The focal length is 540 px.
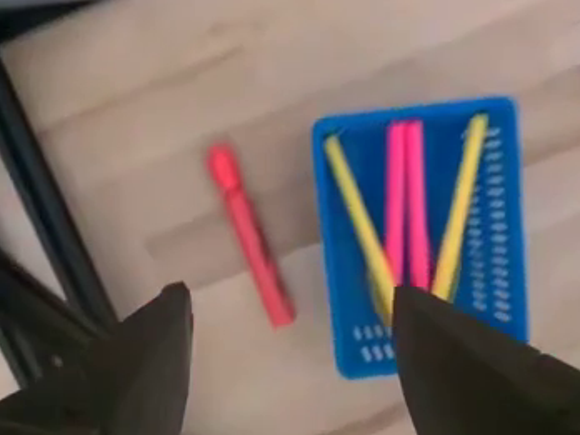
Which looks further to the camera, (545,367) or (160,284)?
(160,284)

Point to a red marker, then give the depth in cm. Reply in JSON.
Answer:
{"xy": [250, 234], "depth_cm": 34.1}

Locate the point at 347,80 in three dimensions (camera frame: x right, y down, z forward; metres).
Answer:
(0.036, -0.087, 0.349)

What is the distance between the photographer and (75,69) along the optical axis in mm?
331

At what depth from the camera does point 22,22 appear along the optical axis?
12.63 inches

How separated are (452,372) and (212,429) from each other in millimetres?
327

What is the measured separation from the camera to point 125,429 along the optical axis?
0.061 meters

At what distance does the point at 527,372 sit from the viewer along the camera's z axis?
71 mm

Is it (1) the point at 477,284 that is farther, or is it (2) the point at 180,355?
(1) the point at 477,284

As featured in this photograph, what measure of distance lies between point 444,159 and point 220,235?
0.506 ft

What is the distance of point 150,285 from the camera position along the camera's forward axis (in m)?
0.355

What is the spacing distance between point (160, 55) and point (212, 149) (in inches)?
2.66

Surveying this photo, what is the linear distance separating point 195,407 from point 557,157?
29.6cm

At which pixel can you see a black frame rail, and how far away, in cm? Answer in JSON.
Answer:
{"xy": [34, 199], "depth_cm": 32.4}

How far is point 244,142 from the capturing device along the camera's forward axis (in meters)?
0.348

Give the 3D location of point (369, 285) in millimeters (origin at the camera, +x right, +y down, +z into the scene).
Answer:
(49, 44, 349)

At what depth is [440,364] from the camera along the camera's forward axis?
3.39 inches

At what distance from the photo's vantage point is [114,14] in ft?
1.080

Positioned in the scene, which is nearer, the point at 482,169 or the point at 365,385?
the point at 482,169
